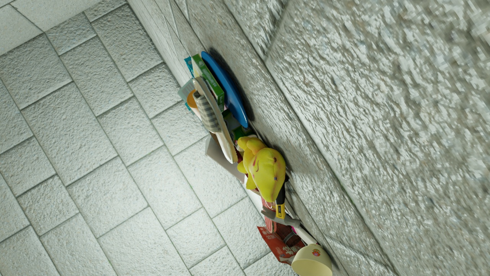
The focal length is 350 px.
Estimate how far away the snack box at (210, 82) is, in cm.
98.8
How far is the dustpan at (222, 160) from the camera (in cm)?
145.0
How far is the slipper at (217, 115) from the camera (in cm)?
98.0
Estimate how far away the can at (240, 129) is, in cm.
101.4
